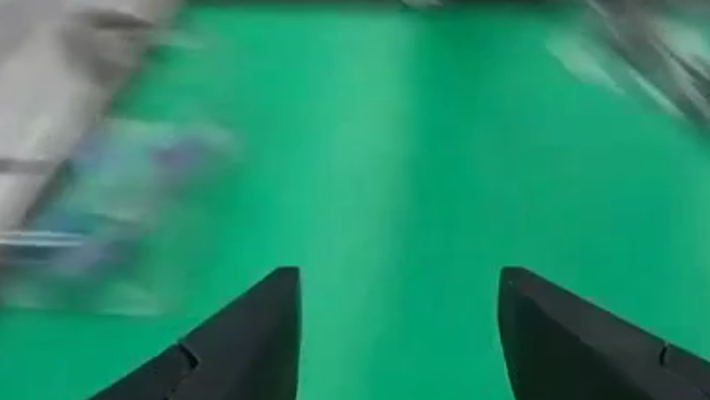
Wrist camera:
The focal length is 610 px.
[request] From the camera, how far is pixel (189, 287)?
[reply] Close to 0.473 m.
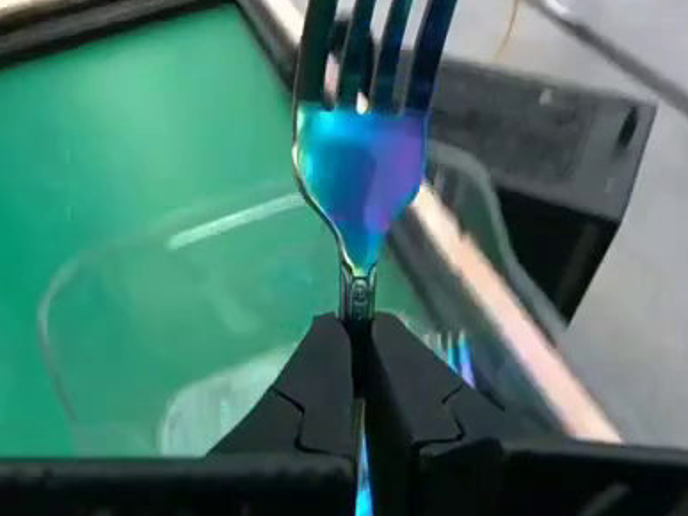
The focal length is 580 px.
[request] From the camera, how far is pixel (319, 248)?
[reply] Close to 0.361 m.
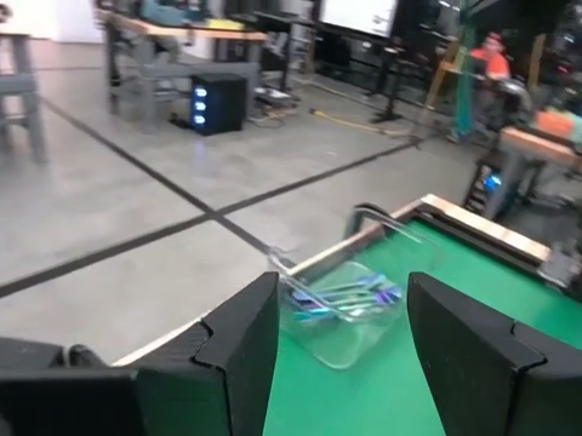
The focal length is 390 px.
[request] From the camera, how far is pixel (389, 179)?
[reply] Close to 3.209 m.
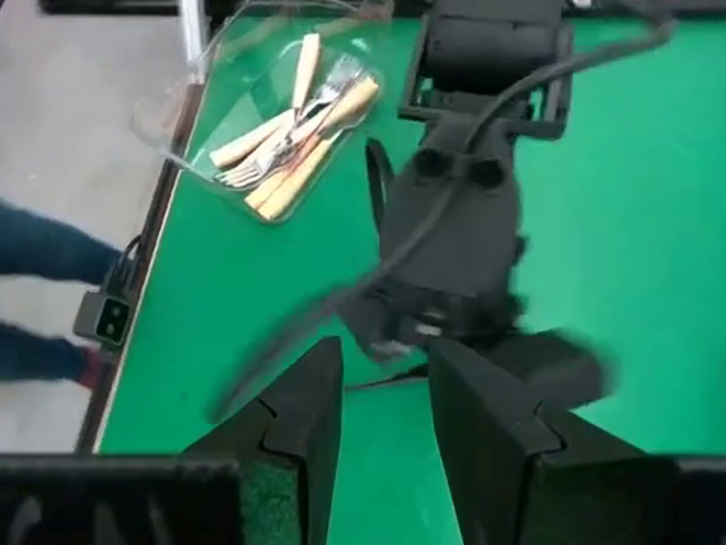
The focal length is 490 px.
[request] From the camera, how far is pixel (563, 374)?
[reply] Close to 0.262 m.
